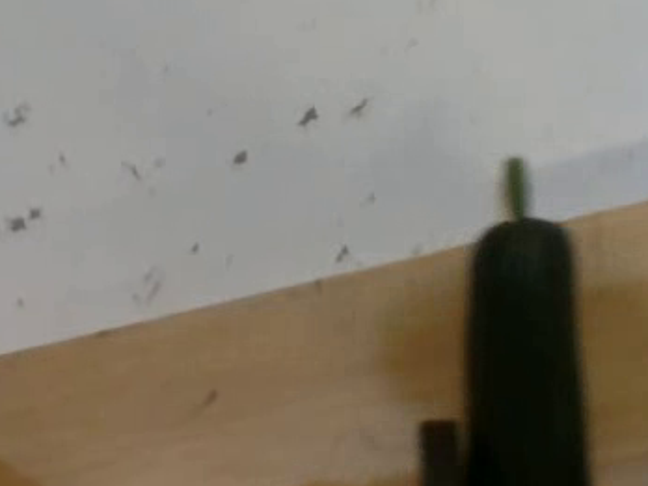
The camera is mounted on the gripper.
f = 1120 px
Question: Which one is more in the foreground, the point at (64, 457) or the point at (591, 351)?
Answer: The point at (591, 351).

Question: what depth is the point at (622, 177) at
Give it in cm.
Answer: 22.7 cm.

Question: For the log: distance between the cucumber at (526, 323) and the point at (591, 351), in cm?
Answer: 1.8 cm.

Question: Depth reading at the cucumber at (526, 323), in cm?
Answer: 20.0 cm.

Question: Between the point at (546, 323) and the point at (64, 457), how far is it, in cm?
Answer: 10.9 cm.

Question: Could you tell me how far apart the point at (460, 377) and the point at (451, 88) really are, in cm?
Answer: 6.3 cm.

